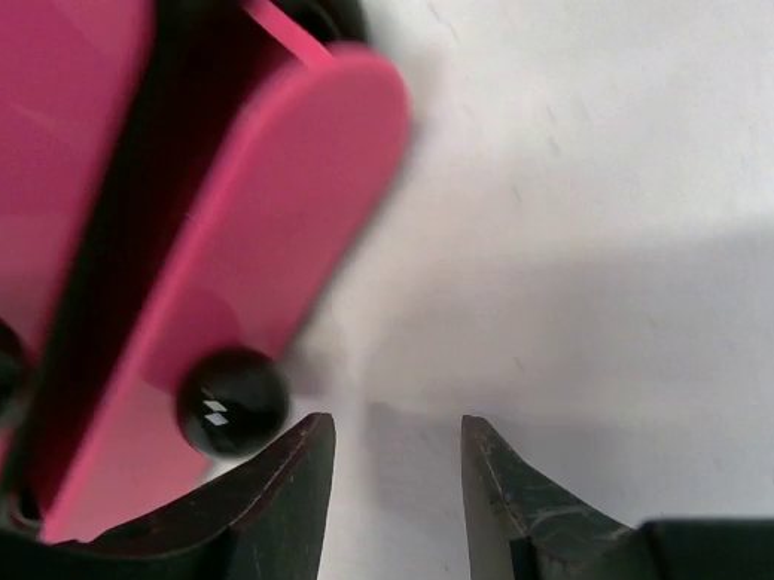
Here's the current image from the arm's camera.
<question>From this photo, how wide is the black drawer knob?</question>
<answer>0.027 metres</answer>
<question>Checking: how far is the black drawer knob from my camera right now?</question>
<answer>It's 0.140 metres away.</answer>
